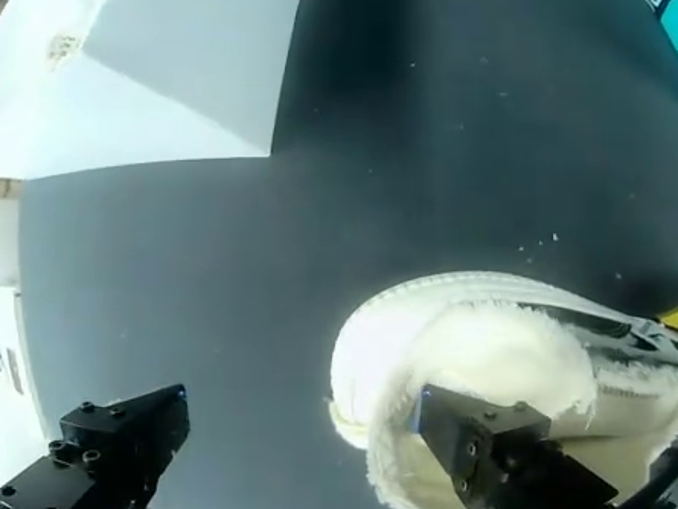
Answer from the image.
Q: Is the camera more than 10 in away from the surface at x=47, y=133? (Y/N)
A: N.
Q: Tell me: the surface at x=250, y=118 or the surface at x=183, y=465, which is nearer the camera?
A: Pretty sure it's the surface at x=250, y=118.
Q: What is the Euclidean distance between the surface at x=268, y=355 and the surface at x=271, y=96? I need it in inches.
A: 6.5 in
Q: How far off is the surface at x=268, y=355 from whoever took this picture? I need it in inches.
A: That's 7.7 in.
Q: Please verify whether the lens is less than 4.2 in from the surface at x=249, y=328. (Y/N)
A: N.
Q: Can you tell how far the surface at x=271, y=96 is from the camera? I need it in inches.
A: 7.1 in, roughly.
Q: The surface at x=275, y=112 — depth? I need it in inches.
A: Roughly 7.4 in.
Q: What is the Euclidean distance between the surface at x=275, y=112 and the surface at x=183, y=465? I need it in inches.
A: It's about 11.7 in.
